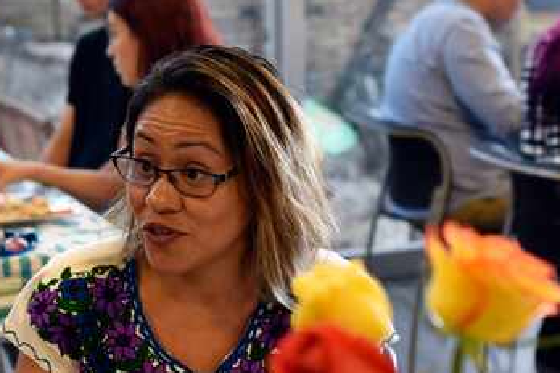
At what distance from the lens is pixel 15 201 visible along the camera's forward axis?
276 centimetres

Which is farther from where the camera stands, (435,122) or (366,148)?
(366,148)

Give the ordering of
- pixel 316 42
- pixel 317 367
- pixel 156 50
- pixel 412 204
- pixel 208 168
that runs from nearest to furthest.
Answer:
pixel 317 367, pixel 208 168, pixel 156 50, pixel 412 204, pixel 316 42

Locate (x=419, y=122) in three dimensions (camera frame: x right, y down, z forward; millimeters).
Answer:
(459, -209, 4114)

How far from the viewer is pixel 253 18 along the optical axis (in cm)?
490

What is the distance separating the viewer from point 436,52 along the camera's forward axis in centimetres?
404

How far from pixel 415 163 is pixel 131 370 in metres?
2.36

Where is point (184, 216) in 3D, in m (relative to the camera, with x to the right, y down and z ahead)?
(-0.12, 0.04, 1.50)

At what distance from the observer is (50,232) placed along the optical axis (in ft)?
8.26

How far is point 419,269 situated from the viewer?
5.09 m

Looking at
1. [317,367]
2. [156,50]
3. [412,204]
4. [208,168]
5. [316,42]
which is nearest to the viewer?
[317,367]

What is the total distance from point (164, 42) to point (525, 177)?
40.4 inches

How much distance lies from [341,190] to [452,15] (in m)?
1.38

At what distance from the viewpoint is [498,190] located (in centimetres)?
396

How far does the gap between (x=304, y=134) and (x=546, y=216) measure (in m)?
1.79

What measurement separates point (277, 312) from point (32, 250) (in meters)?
0.91

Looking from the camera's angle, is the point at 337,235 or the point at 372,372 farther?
the point at 337,235

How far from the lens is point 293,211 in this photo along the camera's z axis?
156 centimetres

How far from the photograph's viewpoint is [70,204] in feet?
9.13

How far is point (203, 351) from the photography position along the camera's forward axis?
1548mm

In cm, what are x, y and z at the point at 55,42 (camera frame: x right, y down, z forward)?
(-86, -55, 467)

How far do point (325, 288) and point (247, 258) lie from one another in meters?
0.91

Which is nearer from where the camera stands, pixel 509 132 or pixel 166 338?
pixel 166 338
